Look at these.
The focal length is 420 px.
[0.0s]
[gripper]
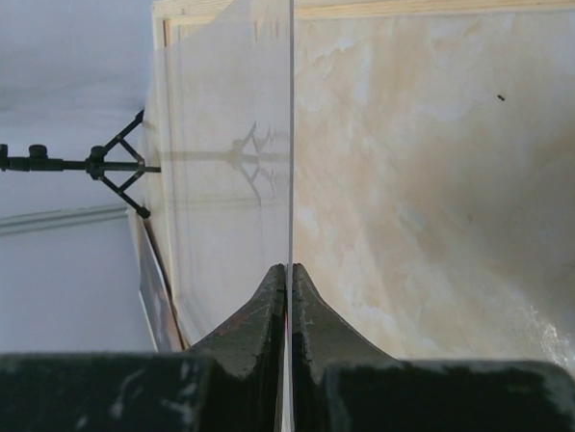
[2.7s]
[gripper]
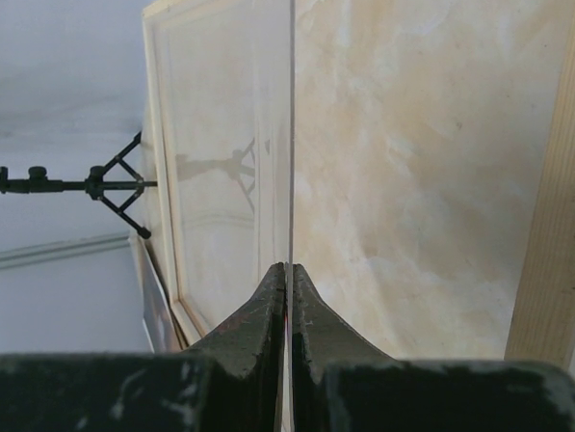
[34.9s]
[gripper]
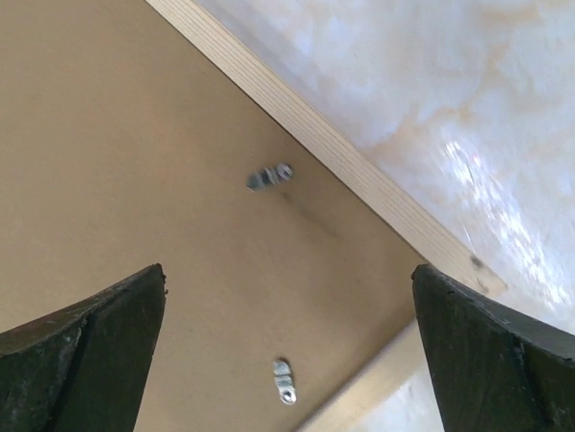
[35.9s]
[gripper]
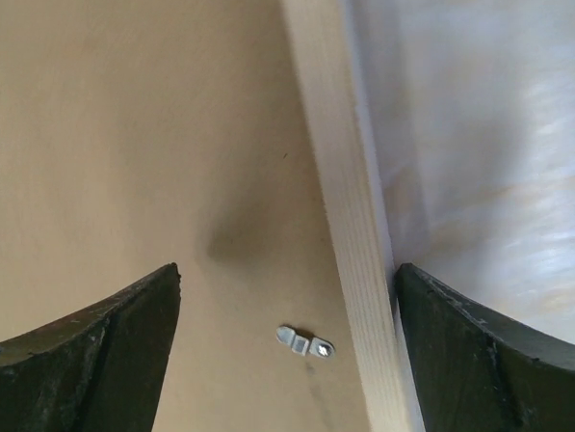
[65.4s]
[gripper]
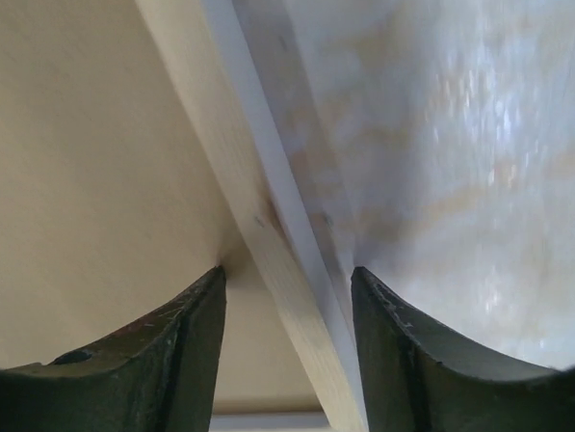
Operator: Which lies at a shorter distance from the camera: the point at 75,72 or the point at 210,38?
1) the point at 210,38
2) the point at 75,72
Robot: 1
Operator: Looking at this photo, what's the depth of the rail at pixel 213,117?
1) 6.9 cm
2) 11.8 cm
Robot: 2
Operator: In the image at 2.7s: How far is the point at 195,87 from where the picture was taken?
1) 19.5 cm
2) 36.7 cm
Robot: 2
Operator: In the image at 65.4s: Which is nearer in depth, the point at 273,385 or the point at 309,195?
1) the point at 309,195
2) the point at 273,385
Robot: 1
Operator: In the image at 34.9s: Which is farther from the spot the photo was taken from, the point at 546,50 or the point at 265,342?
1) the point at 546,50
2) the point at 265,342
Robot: 2
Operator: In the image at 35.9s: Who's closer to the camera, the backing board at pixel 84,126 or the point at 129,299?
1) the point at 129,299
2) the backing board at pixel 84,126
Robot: 1
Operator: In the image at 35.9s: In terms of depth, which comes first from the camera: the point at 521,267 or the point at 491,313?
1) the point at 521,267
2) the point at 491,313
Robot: 2
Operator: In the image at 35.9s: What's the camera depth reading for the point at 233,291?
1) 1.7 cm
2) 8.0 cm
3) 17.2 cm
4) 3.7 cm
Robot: 3
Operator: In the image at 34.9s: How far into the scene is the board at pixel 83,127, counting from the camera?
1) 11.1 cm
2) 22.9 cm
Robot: 2
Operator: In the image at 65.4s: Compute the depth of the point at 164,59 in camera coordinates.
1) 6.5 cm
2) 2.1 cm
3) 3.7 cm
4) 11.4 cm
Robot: 4
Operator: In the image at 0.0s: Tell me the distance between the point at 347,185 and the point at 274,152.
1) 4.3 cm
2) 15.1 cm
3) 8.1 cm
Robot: 3
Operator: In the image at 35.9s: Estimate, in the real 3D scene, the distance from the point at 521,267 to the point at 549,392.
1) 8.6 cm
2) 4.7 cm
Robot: 1
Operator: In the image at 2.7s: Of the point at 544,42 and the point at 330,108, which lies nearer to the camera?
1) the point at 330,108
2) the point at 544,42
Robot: 2
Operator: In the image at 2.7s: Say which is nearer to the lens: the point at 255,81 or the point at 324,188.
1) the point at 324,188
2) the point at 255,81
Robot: 1
